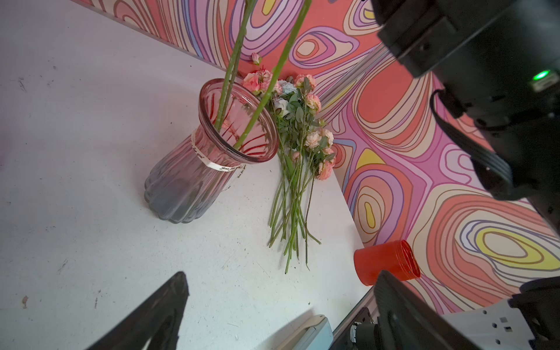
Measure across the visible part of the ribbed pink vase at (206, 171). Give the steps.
Physical size ≈ 21.1 cm
Edge pixels: (176, 222), (253, 96)
Size in pixels = √((253 − 176)² + (222 − 96)²) = 148 px
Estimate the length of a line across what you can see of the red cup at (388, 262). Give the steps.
Physical size ≈ 17.9 cm
Edge pixels: (355, 269), (414, 257)
Size in pixels = √((414 − 355)² + (269 − 257)²) = 60 px
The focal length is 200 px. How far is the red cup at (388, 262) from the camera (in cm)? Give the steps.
Distance = focal length × physical size ÷ size in pixels = 200 × 17.9 ÷ 60 = 59.7 cm
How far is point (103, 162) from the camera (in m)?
0.290
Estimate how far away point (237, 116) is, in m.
0.251
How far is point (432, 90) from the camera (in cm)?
65.3
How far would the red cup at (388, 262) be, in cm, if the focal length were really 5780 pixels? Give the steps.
Distance = focal length × physical size ÷ size in pixels = 5780 × 17.9 ÷ 60 = 1724.4 cm
